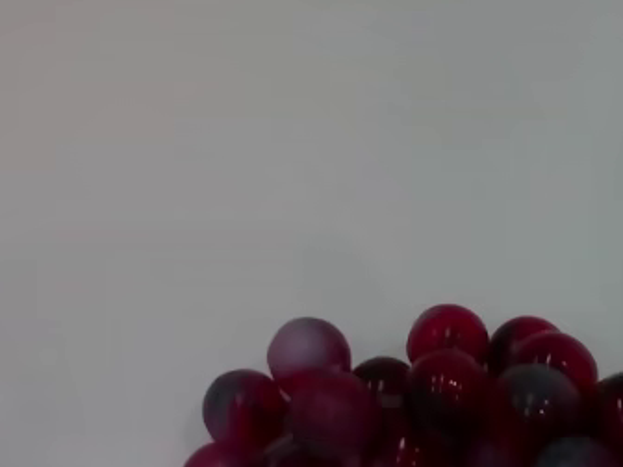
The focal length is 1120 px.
What distance separates the surface at column 264, row 460 from the surface at column 0, row 321?
Answer:
8.8 cm
At what distance from the camera does the surface at column 108, row 441 appear?
Answer:
25.8 cm
What's the camera depth reading for the surface at column 82, row 210?
Answer:
31.2 cm
what depth is the surface at column 612, row 280 at
Answer:
28.2 cm
What's the distance between the surface at column 108, row 441 and the surface at column 612, row 280?
Answer:
13.0 cm
